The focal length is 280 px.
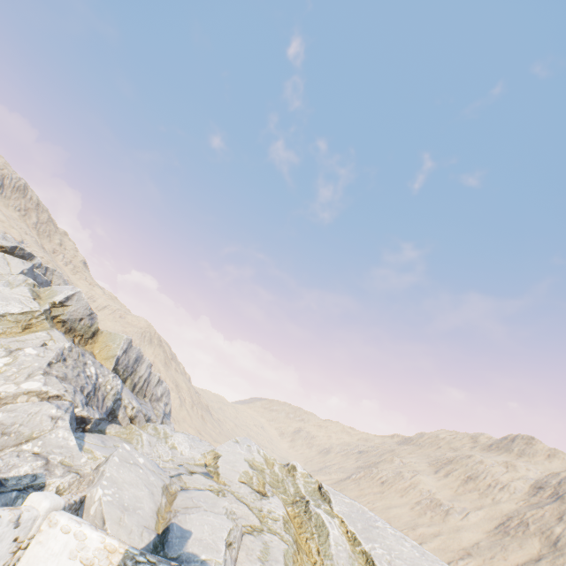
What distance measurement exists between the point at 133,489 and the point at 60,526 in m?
3.35

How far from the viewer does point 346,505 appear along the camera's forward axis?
14.0 metres

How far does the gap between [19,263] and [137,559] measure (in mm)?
34475

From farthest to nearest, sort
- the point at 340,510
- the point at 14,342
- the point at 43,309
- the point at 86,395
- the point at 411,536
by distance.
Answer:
1. the point at 411,536
2. the point at 43,309
3. the point at 14,342
4. the point at 86,395
5. the point at 340,510

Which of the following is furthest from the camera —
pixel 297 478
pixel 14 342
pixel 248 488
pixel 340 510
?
pixel 14 342

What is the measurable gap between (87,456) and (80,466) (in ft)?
11.3

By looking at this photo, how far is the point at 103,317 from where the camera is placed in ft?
240

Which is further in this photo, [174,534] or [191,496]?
[191,496]

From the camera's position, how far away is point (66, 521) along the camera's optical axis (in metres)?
7.29

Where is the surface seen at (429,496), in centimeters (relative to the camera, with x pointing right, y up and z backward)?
(2995, -4370, -5791)

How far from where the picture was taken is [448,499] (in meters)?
56.9

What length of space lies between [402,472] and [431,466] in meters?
16.6

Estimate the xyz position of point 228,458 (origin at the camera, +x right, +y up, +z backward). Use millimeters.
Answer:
(-3387, -10933, -17625)

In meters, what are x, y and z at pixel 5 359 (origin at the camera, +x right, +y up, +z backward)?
(-15.07, -4.16, -15.38)

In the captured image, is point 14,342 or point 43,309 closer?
point 14,342

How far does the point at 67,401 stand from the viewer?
50.4ft

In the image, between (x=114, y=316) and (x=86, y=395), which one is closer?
(x=86, y=395)

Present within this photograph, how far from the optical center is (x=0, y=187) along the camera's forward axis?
77.4m

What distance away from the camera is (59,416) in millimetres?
12836

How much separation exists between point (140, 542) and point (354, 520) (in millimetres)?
9191

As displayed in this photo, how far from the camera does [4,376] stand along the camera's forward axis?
14.2 metres

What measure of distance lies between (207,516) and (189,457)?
8.83m

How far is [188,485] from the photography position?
14.1 meters
